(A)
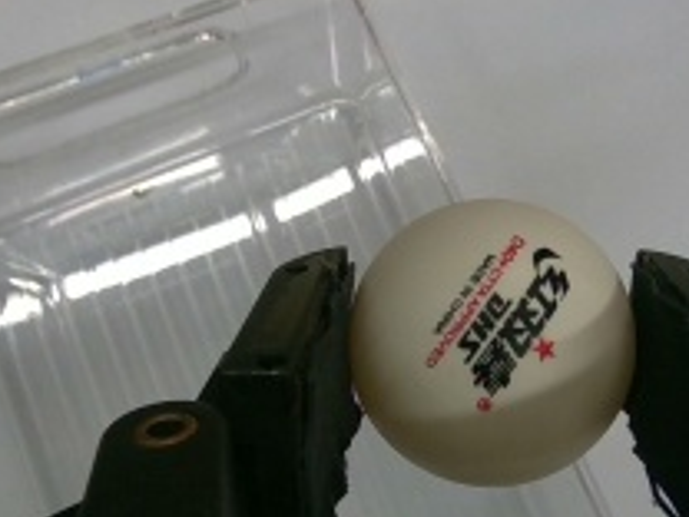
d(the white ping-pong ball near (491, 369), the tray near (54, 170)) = 22.8 cm
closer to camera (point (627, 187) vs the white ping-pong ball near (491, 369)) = the white ping-pong ball near (491, 369)
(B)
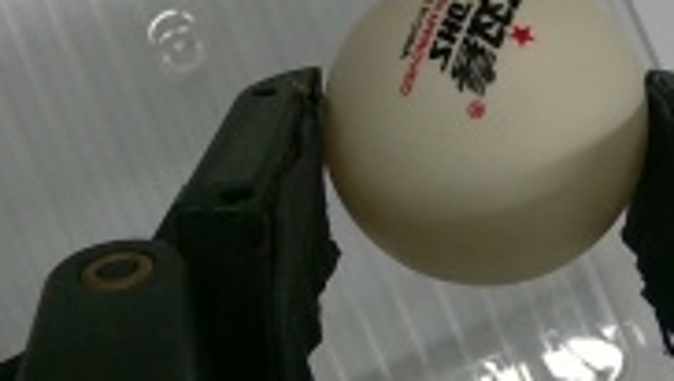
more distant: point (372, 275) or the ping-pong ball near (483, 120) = point (372, 275)
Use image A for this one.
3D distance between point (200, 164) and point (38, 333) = 7.9 cm
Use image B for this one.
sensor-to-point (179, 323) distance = 6.8 cm
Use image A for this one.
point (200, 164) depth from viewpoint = 26.2 cm
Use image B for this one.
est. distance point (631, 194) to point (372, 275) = 11.7 cm
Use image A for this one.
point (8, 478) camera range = 24.5 cm
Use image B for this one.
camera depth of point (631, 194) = 9.7 cm
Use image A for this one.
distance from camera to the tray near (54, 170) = 26.5 cm
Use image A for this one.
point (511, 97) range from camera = 26.1 cm
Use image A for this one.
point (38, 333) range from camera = 25.4 cm
